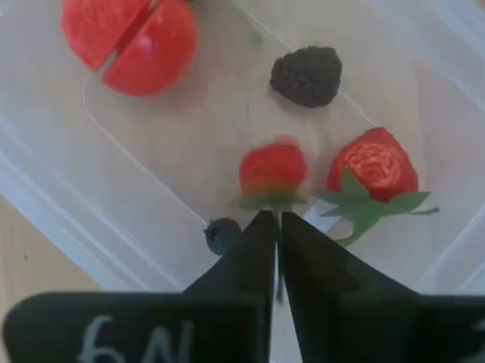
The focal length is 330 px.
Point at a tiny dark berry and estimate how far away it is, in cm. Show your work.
Pixel: (221, 235)
Edge pixels: (209, 248), (233, 220)
Span in the image = sqrt((233 - 209)^2 + (248 - 220)^2) = 37 px
Real span: about 1.5 cm
Distance = focal length * real span / span in the image = 330 * 1.5 / 37 = 13.4 cm
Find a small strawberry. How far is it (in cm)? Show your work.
Pixel: (272, 168)
Edge pixels: (240, 171), (302, 182)
Span in the image = sqrt((302 - 240)^2 + (182 - 171)^2) = 63 px
Real span: about 2.4 cm
Distance = focal length * real span / span in the image = 330 * 2.4 / 63 = 12.6 cm
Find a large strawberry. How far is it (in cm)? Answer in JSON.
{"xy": [380, 165], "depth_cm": 10.8}
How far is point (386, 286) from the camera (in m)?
0.064
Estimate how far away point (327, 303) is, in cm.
6.2
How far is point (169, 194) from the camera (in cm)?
14.1
